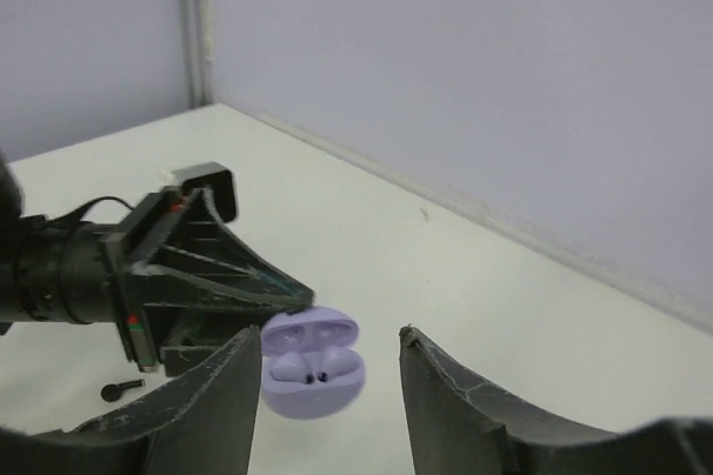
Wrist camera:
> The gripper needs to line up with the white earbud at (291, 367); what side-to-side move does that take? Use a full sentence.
The lateral move that lines the hand up with the white earbud at (291, 367) is 1.8cm left.
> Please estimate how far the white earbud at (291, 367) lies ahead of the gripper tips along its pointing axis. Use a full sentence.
The axial distance from the jaws to the white earbud at (291, 367) is 1.8cm.
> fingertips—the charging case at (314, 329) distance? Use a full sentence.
The gap between the jaw tips and the charging case at (314, 329) is about 6.2cm.
